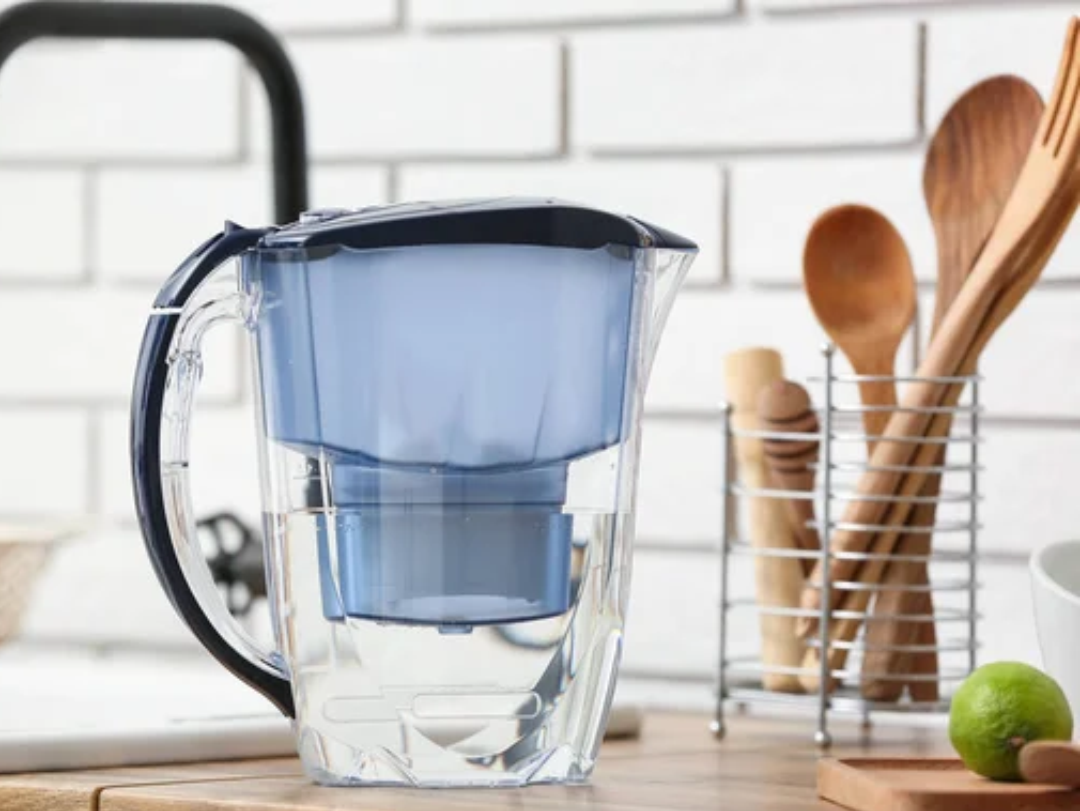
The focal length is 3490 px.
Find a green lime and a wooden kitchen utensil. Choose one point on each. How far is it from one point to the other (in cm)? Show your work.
Green lime: pixel (1006, 717), depth: about 142.1 cm
Wooden kitchen utensil: pixel (961, 234), depth: about 167.9 cm
Offset across the image: about 21.2 cm
Depth offset = 167.9 - 142.1 = 25.8 cm
Straight-line distance = sqrt(offset across the image^2 + depth offset^2) = sqrt(21.2^2 + 25.8^2) = 33.4 cm
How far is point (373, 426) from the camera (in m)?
1.44
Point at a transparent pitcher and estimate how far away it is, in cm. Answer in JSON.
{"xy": [424, 473], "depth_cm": 143.7}
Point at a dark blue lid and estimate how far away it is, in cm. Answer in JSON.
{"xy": [473, 227], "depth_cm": 143.9}
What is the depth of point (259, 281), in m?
1.47
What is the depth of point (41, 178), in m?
2.22
